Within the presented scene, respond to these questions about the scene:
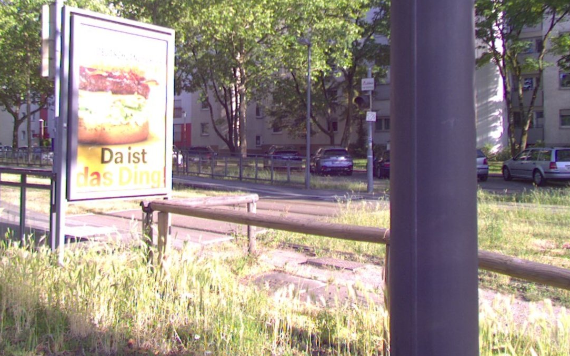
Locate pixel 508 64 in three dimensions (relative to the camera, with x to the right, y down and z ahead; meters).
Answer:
(14.01, -7.02, 33.95)

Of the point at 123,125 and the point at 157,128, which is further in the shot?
the point at 157,128

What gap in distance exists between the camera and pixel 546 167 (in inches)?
800

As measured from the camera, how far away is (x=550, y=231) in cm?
860

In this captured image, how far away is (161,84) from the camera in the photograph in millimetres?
6012

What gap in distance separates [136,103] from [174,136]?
68 centimetres

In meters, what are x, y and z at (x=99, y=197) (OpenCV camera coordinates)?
(-1.96, 0.21, 5.44)

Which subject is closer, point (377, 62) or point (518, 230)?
point (518, 230)

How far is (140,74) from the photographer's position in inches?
228

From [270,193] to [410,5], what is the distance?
1355cm

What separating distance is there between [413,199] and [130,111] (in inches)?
376

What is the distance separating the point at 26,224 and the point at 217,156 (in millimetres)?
10710

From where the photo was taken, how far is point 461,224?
8451mm

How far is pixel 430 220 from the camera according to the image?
9.75 metres

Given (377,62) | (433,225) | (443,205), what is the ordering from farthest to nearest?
(377,62) → (443,205) → (433,225)

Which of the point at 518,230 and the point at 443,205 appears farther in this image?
the point at 443,205

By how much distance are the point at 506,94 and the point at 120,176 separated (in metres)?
39.4

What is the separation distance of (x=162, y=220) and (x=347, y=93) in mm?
34966

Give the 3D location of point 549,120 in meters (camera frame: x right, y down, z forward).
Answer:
(19.28, -4.22, 40.09)

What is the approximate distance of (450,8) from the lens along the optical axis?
76.1 inches

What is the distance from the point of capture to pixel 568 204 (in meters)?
12.6

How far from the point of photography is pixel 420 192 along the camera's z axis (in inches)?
585

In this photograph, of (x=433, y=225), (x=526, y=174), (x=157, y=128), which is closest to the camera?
(x=157, y=128)
